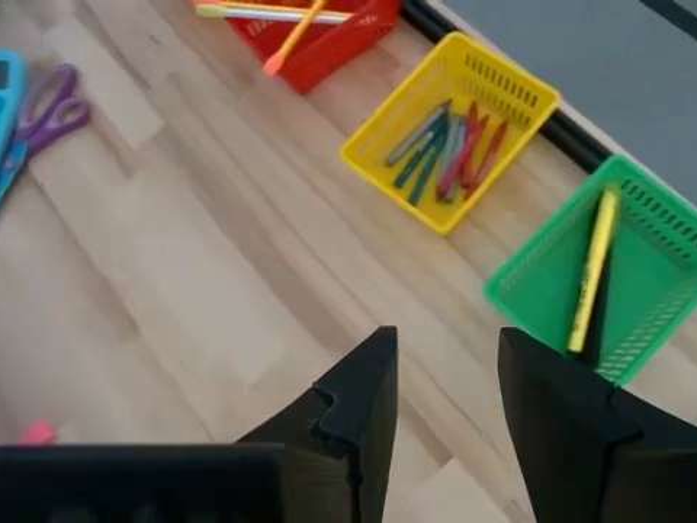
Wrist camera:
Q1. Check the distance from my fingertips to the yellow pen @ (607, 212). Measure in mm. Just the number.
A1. 305

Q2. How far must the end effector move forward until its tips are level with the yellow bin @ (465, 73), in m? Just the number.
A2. 0.364

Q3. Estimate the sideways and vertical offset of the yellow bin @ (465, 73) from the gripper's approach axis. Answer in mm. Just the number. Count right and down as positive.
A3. (41, -67)

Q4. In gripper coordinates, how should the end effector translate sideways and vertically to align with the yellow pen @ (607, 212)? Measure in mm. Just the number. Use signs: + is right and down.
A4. (146, 37)

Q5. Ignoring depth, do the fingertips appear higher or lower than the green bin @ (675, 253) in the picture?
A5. lower

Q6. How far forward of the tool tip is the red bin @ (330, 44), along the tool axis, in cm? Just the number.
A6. 37.9

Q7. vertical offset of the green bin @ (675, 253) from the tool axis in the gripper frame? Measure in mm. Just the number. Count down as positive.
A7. 68

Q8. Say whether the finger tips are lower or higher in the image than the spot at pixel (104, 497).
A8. higher

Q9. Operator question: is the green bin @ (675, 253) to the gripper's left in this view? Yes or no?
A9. no

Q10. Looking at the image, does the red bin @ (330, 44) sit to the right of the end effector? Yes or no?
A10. no

